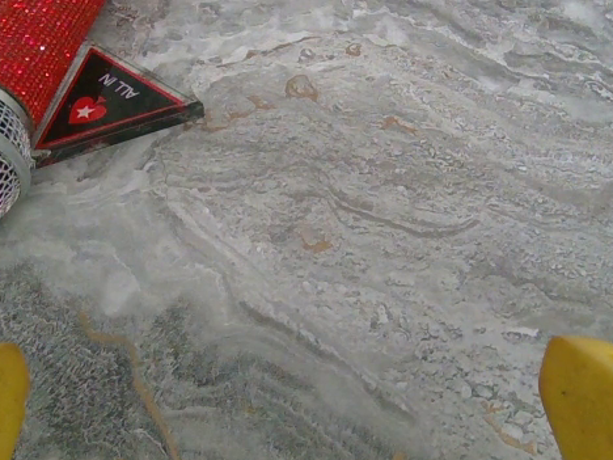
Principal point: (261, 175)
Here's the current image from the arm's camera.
### If the camera's axes are x right, y down, z forward, what are the coordinates of the red microphone relative to the camera, in metres?
(-0.091, -0.053, 0.190)

### Find the displacement vector from the gripper fingertips to the triangular card, in metres, with components along the camera axes, x right, y down, z forward.
(-0.061, -0.066, 0.114)

